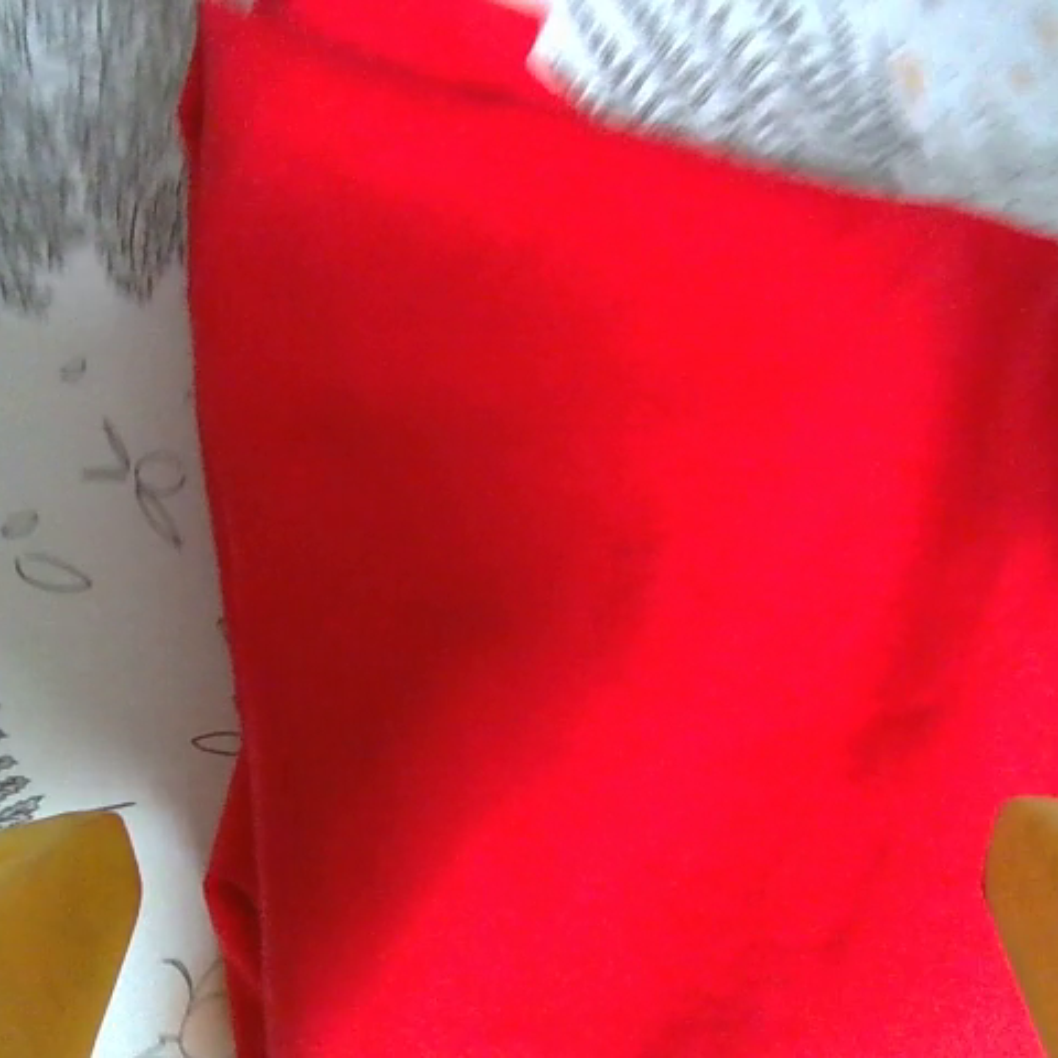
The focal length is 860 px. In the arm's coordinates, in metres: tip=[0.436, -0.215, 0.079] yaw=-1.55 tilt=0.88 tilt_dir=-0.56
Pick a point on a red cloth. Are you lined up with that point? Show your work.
Red cloth: at (675, 571)
Going straight down, the gripper lands at: (401, 821)
Offset right in the image ≈ 0.054 m
Offset up in the image ≈ 0.044 m
Image right, in the arm's axes = (cos(yaw), sin(yaw)) = (cos(-1.55), sin(-1.55)) = (0.021, -1.000)
Image up, in the arm's axes = (-sin(yaw), cos(yaw)) = (1.000, 0.021)
Move = offset right · image right + offset up · image up = 0.054 · (0.021, -1.000) + 0.044 · (1.000, 0.021) = (0.045, -0.053) m
Target = tip + move = (0.436, -0.215) + (0.045, -0.053) = (0.481, -0.268) m
Length of the move = √(0.045² + (-0.053)²) = 0.070 m
Lined up (within 0.02 m)? 0.070 ≥ 0.02, so no
